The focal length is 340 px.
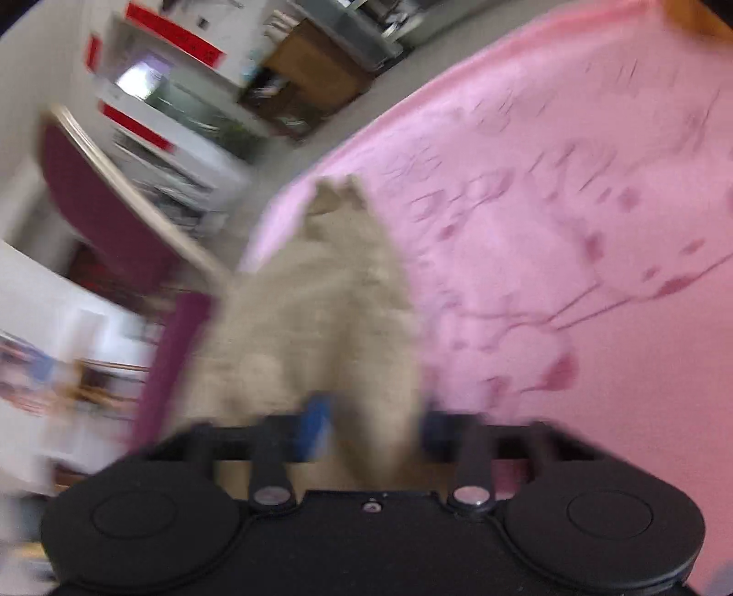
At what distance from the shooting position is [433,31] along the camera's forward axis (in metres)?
1.520

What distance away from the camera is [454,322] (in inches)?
6.45

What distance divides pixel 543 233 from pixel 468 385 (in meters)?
0.081

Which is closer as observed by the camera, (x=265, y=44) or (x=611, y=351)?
(x=611, y=351)

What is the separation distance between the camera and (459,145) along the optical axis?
220 millimetres

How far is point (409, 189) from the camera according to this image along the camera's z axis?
9.48 inches

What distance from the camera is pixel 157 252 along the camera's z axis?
0.508m

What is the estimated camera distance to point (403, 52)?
5.477 feet

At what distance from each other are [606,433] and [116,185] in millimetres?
584

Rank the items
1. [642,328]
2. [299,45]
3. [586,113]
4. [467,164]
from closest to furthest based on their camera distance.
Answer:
[642,328] → [586,113] → [467,164] → [299,45]

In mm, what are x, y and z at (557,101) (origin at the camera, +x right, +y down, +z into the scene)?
(124, -145, 167)

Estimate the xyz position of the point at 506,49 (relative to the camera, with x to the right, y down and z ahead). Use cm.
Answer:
(12.3, -24.7, 22.1)

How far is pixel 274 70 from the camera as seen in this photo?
5.683 ft

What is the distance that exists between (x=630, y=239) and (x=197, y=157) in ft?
12.807

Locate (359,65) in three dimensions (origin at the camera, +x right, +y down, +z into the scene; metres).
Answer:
(-0.084, -1.651, 1.770)

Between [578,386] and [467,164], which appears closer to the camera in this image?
[578,386]

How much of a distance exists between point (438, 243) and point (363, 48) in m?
2.201

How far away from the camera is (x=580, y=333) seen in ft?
0.381

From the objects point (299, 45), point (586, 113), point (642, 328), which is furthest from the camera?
point (299, 45)

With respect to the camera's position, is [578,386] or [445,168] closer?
[578,386]

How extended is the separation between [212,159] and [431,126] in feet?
12.201

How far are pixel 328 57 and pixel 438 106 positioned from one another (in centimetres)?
199.1

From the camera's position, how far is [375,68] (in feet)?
5.858
